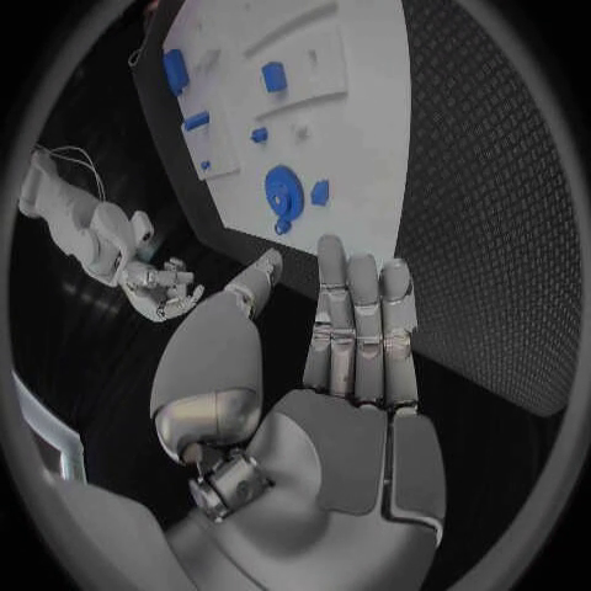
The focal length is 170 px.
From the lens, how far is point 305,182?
182mm

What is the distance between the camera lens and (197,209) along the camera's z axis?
1.492 ft

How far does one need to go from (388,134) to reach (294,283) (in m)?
0.273

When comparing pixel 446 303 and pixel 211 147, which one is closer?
pixel 446 303

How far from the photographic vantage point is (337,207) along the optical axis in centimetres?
17.9

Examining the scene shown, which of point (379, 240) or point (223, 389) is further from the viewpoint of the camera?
point (379, 240)

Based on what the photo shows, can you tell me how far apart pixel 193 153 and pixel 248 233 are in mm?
179

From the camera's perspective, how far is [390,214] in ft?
0.479

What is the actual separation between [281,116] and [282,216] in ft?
0.331

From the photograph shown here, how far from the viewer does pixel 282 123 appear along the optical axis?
14.7 centimetres

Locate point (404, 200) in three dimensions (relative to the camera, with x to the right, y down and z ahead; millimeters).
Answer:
(98, -71, 129)

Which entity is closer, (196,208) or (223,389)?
(223,389)

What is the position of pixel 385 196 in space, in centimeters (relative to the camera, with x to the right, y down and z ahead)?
(8.3, -7.6, 13.8)

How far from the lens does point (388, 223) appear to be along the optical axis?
0.503 ft

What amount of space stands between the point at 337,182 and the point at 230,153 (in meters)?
0.166

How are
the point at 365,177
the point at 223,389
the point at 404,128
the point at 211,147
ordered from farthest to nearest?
1. the point at 211,147
2. the point at 365,177
3. the point at 404,128
4. the point at 223,389

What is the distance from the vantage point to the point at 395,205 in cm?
13.7

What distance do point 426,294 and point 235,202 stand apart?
336 mm

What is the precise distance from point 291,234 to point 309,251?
3.7 cm

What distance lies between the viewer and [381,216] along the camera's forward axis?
0.153 metres

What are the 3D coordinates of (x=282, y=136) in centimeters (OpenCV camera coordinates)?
(-1.9, -14.4, 15.7)

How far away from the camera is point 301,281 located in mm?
329

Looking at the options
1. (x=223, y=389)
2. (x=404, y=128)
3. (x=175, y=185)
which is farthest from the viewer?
(x=175, y=185)
